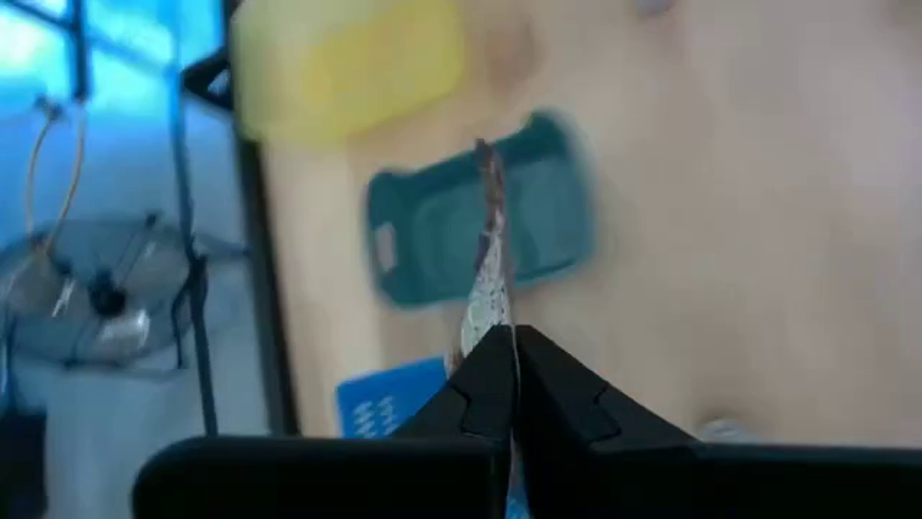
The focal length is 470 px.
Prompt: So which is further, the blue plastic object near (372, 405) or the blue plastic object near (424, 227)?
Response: The blue plastic object near (424, 227).

